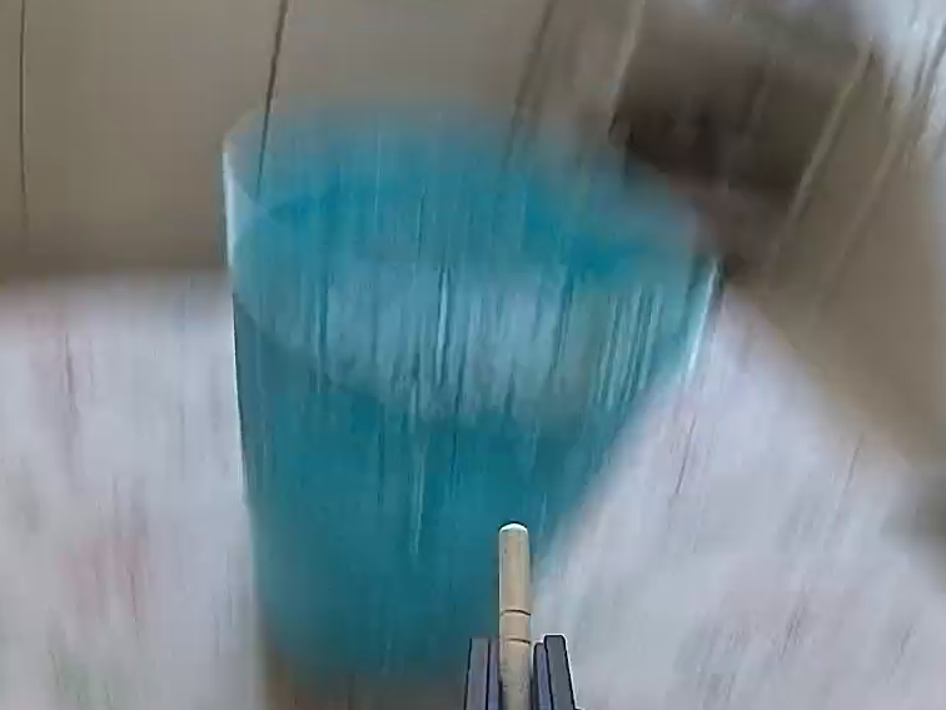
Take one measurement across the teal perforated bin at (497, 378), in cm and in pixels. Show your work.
True size ≈ 12.1 cm
Edge pixels: (238, 399), (667, 372)
Size in the image = sqrt((667 - 238)^2 + (399 - 372)^2) = 430 px
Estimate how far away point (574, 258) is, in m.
0.253
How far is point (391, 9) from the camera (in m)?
0.923
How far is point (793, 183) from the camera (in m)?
1.025
